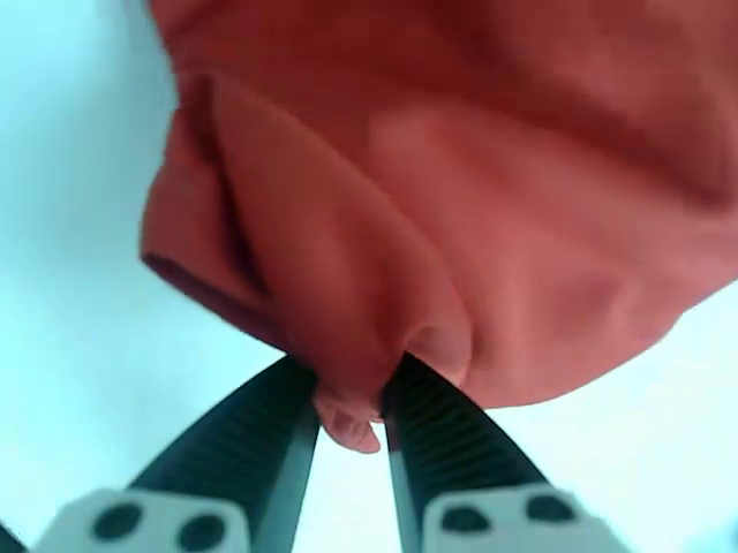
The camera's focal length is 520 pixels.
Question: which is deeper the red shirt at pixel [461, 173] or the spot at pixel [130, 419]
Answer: the spot at pixel [130, 419]

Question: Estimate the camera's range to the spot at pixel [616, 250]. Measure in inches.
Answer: 5.8in

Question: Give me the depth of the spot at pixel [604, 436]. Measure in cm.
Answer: 18.3cm

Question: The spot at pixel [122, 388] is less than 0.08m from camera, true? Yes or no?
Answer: no

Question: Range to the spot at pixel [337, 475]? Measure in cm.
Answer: 18.7cm

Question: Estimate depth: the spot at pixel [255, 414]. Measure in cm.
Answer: 10.1cm

